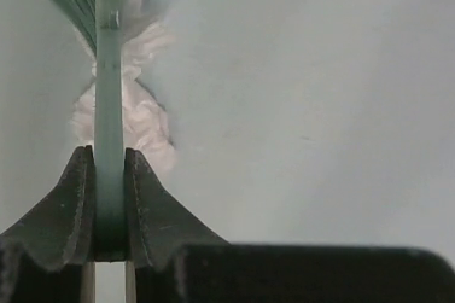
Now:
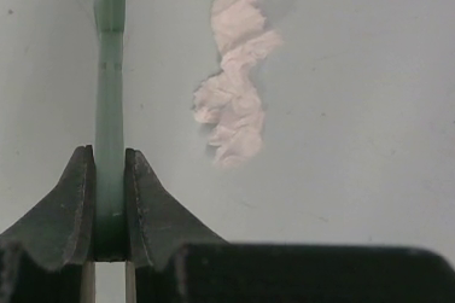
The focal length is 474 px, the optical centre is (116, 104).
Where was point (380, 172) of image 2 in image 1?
[368, 201]
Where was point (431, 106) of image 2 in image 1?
[444, 122]
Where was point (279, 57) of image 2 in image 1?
[248, 68]
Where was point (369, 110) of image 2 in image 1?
[364, 130]
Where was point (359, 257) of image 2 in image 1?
on the gripper
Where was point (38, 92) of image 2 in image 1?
out of view
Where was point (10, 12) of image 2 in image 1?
out of view
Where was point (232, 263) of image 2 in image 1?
on the gripper
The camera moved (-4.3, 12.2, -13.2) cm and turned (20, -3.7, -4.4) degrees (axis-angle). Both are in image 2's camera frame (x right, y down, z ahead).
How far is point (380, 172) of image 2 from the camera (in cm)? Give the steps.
Match in image 1: (368, 201)
Lens distortion: small
With the camera's turn undone = (368, 201) rotated by (-20, 3.7, 4.4) degrees = (437, 430)
Shift in y = 430 − 172 = 258 px
Pixels from centre = 430 − 104 = 326 px
Depth = (focal length × move down − pixels from centre × move ahead) ÷ shift = (474 × 12.2 − 326 × (-13.2)) ÷ 258 = (5782.8 − (-4303.2)) ÷ 258 = 10086 ÷ 258 = 39.1 cm
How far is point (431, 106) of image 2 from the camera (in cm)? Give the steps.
Match in image 1: (444, 122)
Lens distortion: too large to triangulate
Depth ≈ 38.6 cm
